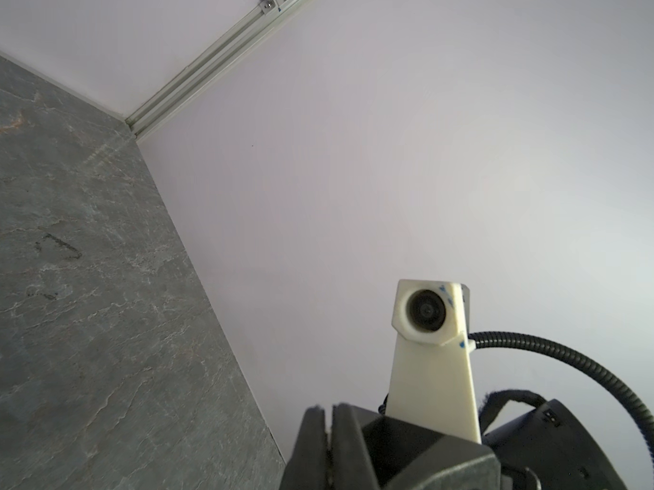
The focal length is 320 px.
> At what distance from the camera does pixel 651,91 appear?
(1) 95.0 cm (2) 52.0 cm
(2) 52.0 cm
> Camera distance of pixel 150,279?
(1) 46.6 cm (2) 17.9 cm (3) 28.9 cm (4) 75.1 cm
(1) 46.6 cm
> How far does pixel 449,51 lie from the point of view of this shot?
(1) 58.7 cm (2) 111.4 cm
(1) 58.7 cm
> Estimate the distance between the camera and pixel 325,258.
(1) 60.4 cm (2) 87.2 cm (3) 125.9 cm (4) 41.8 cm
(1) 60.4 cm
> Checking: how far is pixel 651,91 from pixel 93,102?
(1) 493.8 cm (2) 285.5 cm (3) 95.4 cm (4) 165.0 cm
(3) 95.4 cm
